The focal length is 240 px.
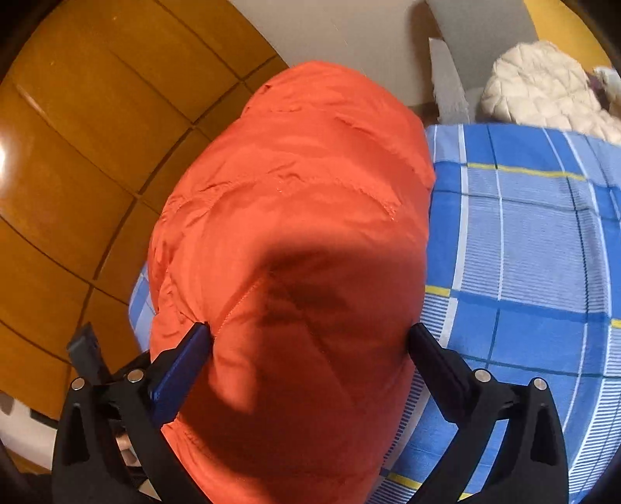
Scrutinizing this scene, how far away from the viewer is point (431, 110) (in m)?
1.025

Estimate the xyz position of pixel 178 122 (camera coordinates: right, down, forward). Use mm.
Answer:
(-562, -579, 781)

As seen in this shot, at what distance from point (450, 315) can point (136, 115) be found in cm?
111.9

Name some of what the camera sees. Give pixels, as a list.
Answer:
- cream jacket (543, 89)

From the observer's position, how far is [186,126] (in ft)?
2.666

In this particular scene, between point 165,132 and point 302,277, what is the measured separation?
1.032 meters

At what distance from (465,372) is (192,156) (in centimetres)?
109.3

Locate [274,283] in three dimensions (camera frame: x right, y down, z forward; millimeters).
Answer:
(-15, 9, 94)

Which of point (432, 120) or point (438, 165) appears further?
point (432, 120)

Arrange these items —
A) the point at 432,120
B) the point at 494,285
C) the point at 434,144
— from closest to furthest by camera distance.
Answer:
the point at 494,285 → the point at 434,144 → the point at 432,120

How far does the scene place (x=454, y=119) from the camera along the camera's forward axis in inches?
14.34

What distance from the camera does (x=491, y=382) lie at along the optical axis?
5.7 centimetres

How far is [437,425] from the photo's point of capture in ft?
0.456

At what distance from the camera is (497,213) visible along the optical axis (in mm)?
191

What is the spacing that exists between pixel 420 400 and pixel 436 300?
90 mm

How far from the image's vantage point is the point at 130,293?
2.449ft

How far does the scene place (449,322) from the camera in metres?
0.180
